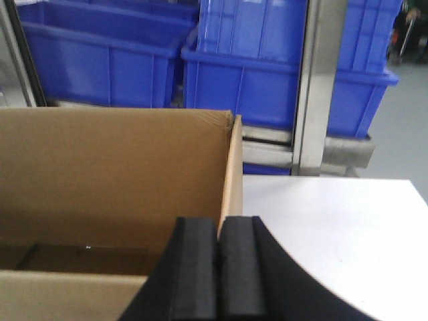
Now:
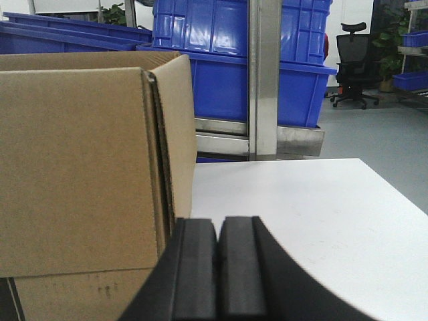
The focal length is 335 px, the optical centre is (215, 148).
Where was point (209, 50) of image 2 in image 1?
[258, 56]
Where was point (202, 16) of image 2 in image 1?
[252, 18]
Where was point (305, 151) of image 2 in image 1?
[351, 162]
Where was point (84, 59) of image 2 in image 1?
[134, 113]
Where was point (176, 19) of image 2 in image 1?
[224, 20]
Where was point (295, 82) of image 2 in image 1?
[349, 91]
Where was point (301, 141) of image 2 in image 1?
[349, 153]
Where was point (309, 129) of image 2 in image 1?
[358, 141]
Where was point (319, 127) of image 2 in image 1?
[369, 137]
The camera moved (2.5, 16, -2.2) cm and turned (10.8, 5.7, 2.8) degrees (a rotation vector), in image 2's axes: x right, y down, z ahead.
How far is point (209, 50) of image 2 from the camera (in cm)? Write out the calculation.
In image 1: (258, 56)
Lens distortion: small
Corrected for the turn = (258, 56) rotated by (-10.8, -5.7, -2.8) degrees = (221, 121)
Shift in y = 121 - 50 = 71 px
Pixels from centre = 121 - 148 = -27 px
Depth = (focal length * move down - pixels from centre * move ahead) / shift = (335 * 16 - (-27) * (-2.2)) / 71 = (5360 - 59.4) / 71 = 5300.6 / 71 = 74.7 cm
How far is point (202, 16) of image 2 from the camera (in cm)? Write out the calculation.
In image 1: (252, 18)
Lens distortion: small
Corrected for the turn = (252, 18) rotated by (-10.8, -5.7, -2.8) degrees = (213, 86)
Shift in y = 86 - 16 = 70 px
Pixels from centre = 86 - 148 = -62 px
Depth = (focal length * move down - pixels from centre * move ahead) / shift = (335 * 16 - (-62) * (-2.2)) / 70 = (5360 - 136.4) / 70 = 5223.6 / 70 = 74.6 cm
